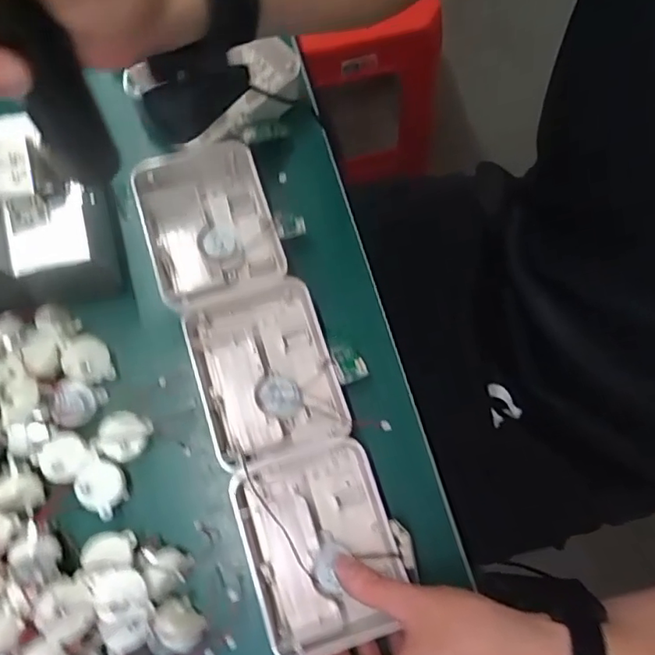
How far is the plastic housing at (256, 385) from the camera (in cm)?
42.5
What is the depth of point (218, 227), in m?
0.431
